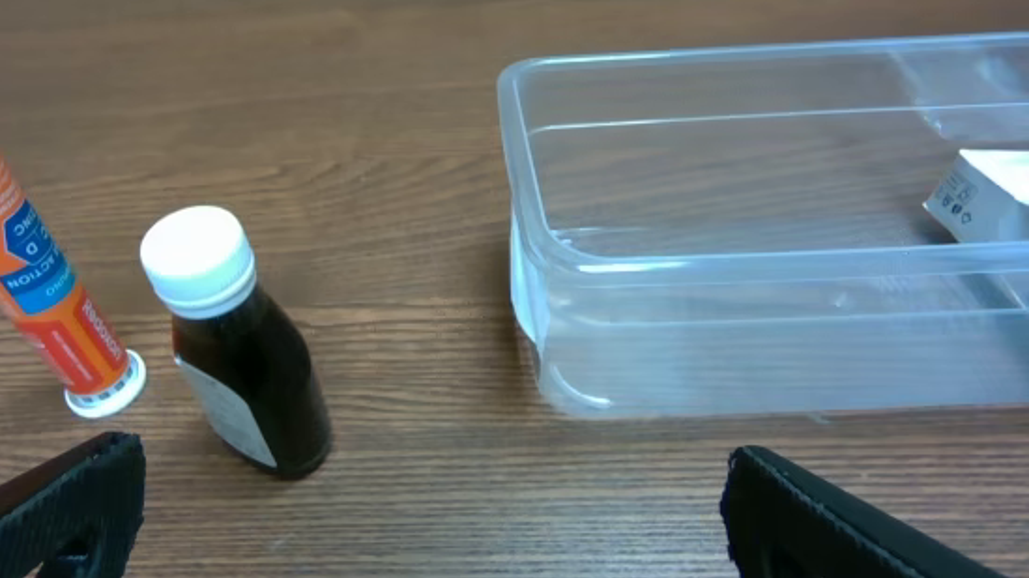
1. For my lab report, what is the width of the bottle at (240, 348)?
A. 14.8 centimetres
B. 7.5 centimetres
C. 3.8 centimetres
C.
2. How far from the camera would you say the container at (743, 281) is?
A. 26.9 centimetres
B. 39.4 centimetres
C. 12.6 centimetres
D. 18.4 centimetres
D.
